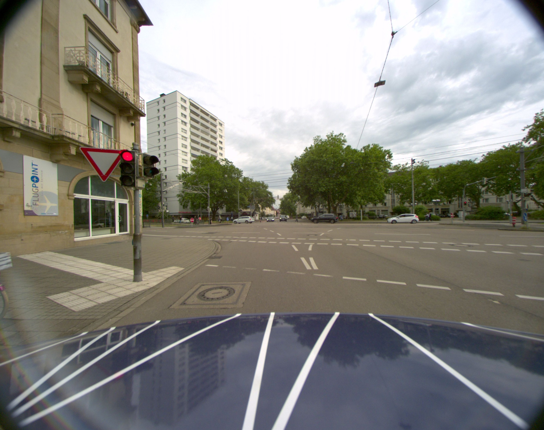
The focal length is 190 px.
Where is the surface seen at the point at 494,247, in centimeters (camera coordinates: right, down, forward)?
(986, 135, 849)

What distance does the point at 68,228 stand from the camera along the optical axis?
8.52m

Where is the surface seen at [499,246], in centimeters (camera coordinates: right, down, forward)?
(1041, 133, 879)

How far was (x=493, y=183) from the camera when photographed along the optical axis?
5711 centimetres

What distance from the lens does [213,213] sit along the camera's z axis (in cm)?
7948

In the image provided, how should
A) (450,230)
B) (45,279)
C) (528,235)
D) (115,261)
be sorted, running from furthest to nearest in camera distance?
(450,230), (528,235), (115,261), (45,279)

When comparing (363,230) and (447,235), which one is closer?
(447,235)

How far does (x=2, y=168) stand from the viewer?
20.9 feet

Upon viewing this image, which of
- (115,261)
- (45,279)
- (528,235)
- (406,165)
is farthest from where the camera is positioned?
(406,165)

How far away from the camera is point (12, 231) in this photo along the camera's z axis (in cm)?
665

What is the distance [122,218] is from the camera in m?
12.5

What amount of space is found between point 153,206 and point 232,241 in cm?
6487

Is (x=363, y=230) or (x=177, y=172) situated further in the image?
(x=177, y=172)

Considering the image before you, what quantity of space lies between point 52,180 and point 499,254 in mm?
17984

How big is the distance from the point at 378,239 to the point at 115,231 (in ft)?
51.6

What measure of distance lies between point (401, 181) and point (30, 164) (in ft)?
238

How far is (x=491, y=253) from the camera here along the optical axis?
293 inches

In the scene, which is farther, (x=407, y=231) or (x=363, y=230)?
(x=363, y=230)

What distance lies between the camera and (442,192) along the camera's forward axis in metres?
61.5

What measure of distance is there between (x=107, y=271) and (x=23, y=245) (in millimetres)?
4327

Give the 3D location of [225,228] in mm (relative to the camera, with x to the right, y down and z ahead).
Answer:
(-5931, 1438, 23630)

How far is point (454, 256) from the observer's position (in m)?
7.03

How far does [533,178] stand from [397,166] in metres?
28.7
